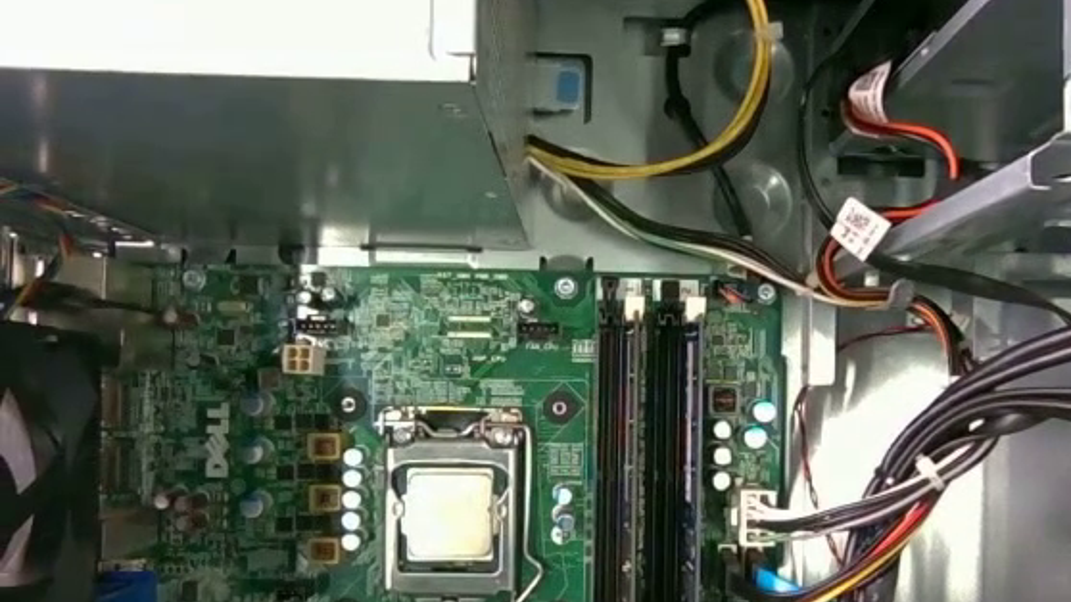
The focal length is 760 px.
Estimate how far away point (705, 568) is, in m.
0.273
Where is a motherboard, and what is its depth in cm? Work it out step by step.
Pixel: (442, 491)
Endpoints: (136, 548), (718, 558)
Size in the image = √((718 − 136)² + (558 − 548)²) = 582 px
Actual size ≈ 20.5 cm
Distance = focal length × actual size ÷ size in the image = 760 × 20.5 ÷ 582 = 26.8 cm
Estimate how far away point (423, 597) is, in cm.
26.8
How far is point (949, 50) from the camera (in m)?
0.198
